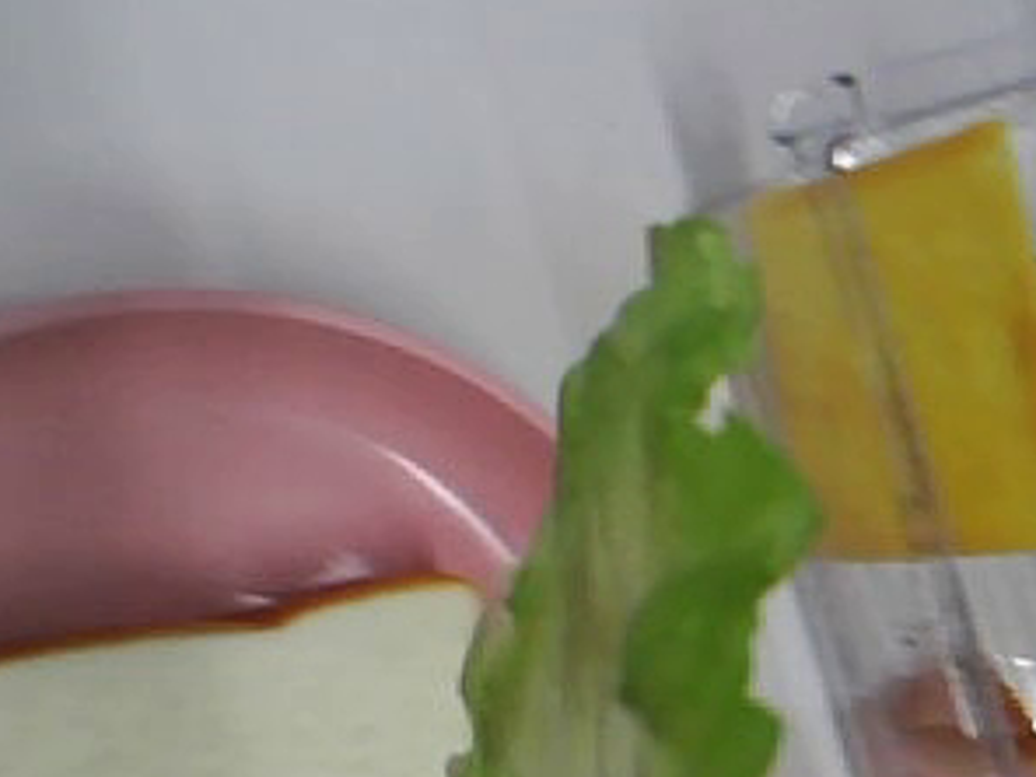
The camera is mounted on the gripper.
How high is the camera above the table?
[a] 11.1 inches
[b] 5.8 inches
[a] 11.1 inches

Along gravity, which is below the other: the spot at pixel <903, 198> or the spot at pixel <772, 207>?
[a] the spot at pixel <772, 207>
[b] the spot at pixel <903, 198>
[a] the spot at pixel <772, 207>

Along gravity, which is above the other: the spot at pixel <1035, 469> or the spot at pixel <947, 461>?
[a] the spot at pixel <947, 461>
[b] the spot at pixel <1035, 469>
[b] the spot at pixel <1035, 469>

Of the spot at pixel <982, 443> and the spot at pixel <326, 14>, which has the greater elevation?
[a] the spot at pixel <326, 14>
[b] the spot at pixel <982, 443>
[b] the spot at pixel <982, 443>

